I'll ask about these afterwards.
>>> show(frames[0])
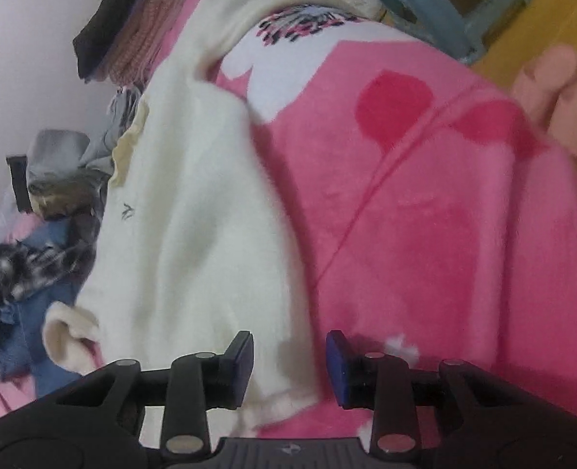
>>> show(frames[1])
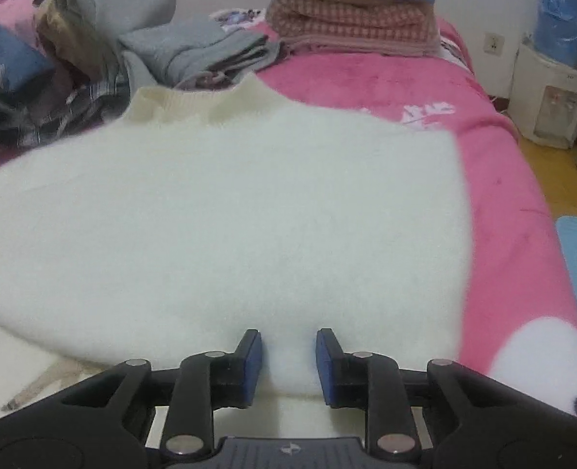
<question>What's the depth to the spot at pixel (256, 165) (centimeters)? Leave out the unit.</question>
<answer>24.7</answer>
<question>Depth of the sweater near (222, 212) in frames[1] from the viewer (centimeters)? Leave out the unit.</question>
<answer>21.6</answer>
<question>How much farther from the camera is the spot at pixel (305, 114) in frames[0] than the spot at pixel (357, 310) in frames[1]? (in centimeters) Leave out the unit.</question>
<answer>7.1</answer>
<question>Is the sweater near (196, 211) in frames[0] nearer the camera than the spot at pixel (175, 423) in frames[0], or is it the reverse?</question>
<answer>spot at pixel (175, 423) in frames[0]</answer>
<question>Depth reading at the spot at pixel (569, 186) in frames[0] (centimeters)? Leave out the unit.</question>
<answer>11.8</answer>
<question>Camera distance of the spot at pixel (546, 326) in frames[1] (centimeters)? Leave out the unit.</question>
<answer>15.6</answer>
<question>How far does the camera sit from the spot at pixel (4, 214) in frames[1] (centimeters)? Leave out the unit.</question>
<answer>26.1</answer>
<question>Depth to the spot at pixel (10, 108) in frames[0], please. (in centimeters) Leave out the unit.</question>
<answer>142.3</answer>
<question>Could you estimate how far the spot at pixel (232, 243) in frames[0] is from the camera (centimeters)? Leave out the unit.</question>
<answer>23.5</answer>
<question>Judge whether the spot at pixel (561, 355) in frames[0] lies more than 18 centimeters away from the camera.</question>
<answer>No.</answer>
